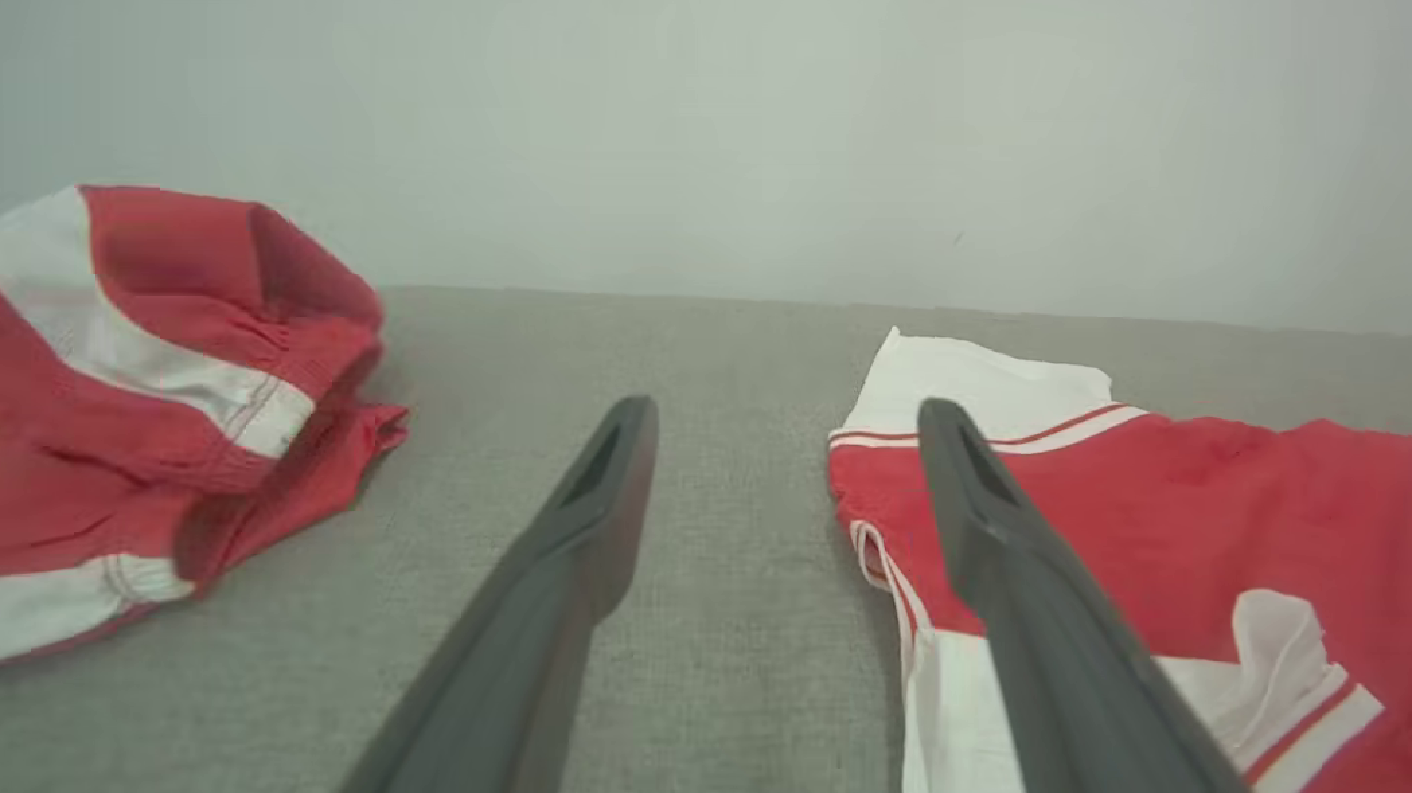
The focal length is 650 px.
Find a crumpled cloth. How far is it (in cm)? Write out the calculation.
Position in the image: (129, 426)
Opposite edges: (42, 197), (174, 601)
Size in the image = √((174 - 42)² + (601 - 197)²) = 425 px
Actual size ≈ 13.1 cm
Distance from the camera = focal length × actual size / size in the image = 650 × 13.1 / 425 = 20.0 cm
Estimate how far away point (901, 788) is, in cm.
17.7
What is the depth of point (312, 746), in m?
0.176
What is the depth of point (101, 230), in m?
0.186
